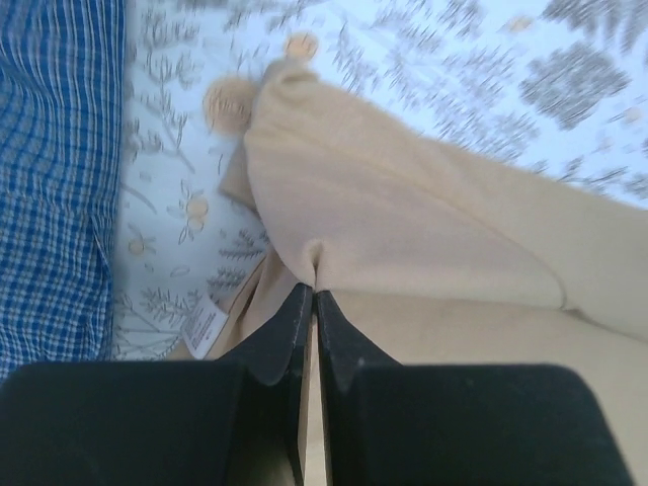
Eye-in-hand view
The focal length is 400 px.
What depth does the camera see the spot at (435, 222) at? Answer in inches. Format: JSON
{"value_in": 9.2}
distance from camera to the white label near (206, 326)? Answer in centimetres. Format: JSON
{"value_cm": 21.6}
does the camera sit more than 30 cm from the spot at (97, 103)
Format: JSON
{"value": false}
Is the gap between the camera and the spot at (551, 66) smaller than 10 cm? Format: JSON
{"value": false}
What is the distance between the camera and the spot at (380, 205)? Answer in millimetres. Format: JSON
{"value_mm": 229}
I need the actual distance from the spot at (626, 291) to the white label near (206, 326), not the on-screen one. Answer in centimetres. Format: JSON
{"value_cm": 25.9}
